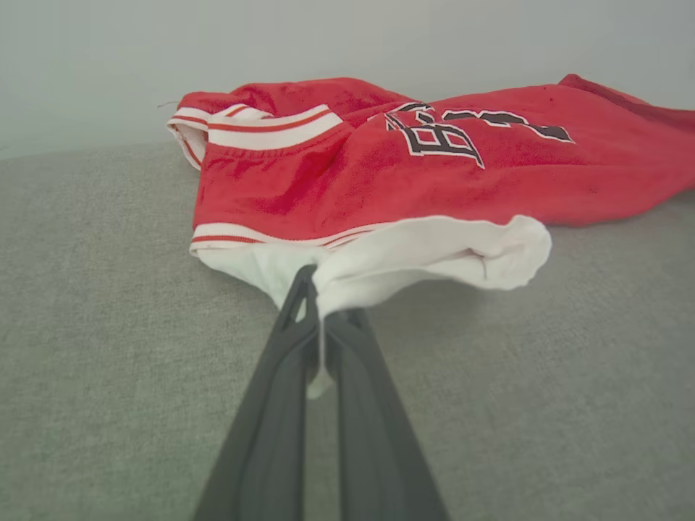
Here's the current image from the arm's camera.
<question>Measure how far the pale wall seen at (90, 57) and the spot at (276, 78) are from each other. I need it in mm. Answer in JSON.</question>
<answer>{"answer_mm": 213}</answer>
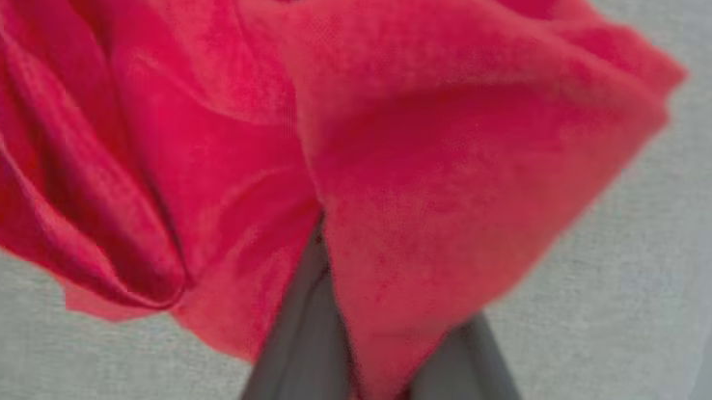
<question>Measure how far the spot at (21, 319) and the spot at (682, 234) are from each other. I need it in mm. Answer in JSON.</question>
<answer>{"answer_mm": 286}</answer>
